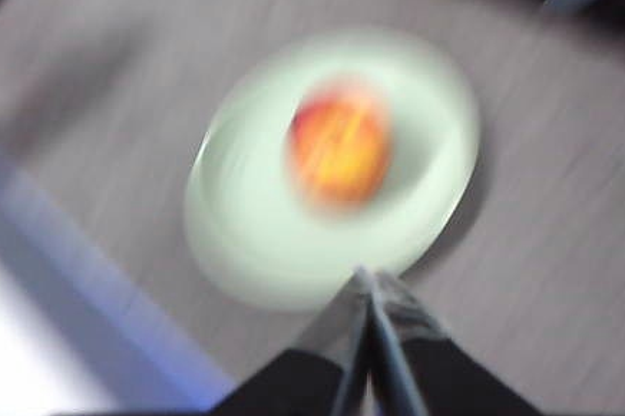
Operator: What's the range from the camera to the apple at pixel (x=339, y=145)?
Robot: About 40.1 centimetres.
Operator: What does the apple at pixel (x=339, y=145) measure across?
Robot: About 6.6 centimetres.
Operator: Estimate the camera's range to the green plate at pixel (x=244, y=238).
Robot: Its depth is about 45.2 centimetres.
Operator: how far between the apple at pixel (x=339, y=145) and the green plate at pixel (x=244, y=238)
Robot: The distance is about 10.7 centimetres.
